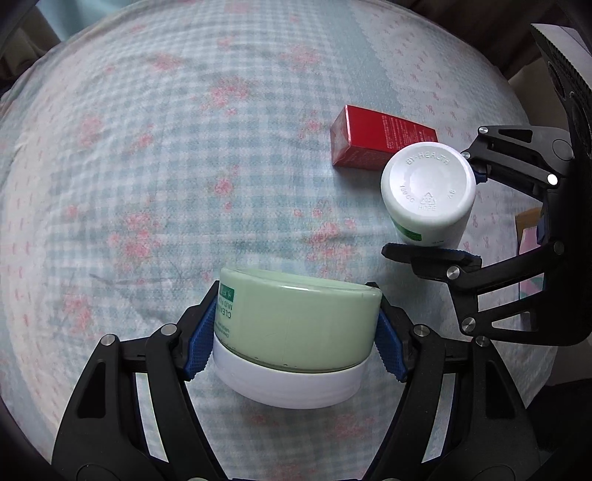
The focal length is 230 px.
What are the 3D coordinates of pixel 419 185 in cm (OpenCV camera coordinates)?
(5.9, -2.0, 9.7)

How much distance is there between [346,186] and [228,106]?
135mm

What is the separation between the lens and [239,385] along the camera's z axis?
0.063 m

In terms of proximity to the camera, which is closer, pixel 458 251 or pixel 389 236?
pixel 458 251

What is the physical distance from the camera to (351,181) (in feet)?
0.651

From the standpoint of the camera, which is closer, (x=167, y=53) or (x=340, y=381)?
(x=340, y=381)

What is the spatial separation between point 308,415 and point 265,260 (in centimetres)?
14.9

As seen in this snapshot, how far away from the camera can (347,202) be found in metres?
0.194

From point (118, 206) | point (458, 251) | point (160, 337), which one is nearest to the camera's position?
point (160, 337)

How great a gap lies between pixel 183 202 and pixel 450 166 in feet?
0.602

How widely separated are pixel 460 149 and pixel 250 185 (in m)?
0.272

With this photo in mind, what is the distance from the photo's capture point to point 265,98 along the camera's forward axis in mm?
196

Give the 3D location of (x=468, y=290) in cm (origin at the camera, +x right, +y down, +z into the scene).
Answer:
(8.0, 2.9, 8.1)

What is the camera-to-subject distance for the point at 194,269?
0.162 metres

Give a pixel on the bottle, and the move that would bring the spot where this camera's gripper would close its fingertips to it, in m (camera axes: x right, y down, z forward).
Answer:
(429, 192), offset (0.062, -0.051, -0.037)

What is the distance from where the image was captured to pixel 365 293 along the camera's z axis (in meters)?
0.074

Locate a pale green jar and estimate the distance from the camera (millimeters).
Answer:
(296, 322), 63 millimeters

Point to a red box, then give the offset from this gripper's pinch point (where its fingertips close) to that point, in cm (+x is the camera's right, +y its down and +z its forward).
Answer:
[377, 139], offset (6.6, -10.6, 3.6)

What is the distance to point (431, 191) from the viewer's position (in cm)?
9.3

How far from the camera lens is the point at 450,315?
197mm
